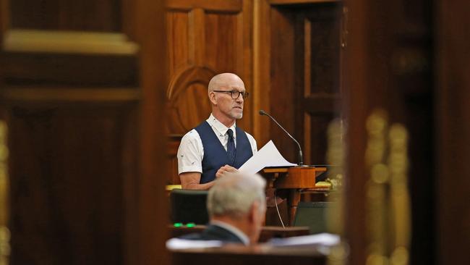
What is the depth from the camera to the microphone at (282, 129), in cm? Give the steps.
Edges: (261, 109), (303, 165)
Physical span across the line of sight: about 38.3 cm
Span in the image = sqrt((303 - 261)^2 + (165 - 109)^2) = 70 px
Focal length: about 1950 px
Depth = focal length * physical span / span in the image = 1950 * 38.3 / 70 = 1066.9 cm
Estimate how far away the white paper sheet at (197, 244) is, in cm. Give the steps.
Edges: (165, 242), (221, 246)
Physical span across the line of sight: about 13.7 cm
Span in the image = sqrt((221 - 165)^2 + (246 - 242)^2) = 56 px
Depth = focal length * physical span / span in the image = 1950 * 13.7 / 56 = 477.1 cm
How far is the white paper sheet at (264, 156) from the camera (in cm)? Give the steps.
Edges: (241, 171), (272, 141)
Physical span across the line of sight: about 21.9 cm
Span in the image = sqrt((272 - 241)^2 + (171 - 141)^2) = 43 px
Depth = focal length * physical span / span in the image = 1950 * 21.9 / 43 = 993.1 cm
